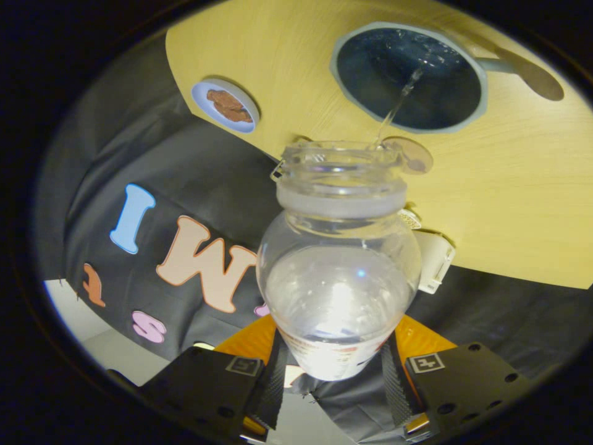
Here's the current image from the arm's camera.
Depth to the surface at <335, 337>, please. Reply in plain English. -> The estimated depth of the surface at <335, 337> from the camera is 6.7 cm.
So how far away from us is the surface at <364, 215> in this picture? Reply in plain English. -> The surface at <364, 215> sits 6.2 cm from the camera.
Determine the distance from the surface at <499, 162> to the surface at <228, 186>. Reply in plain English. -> Going straight from the surface at <499, 162> to the surface at <228, 186> covers 76.0 cm.
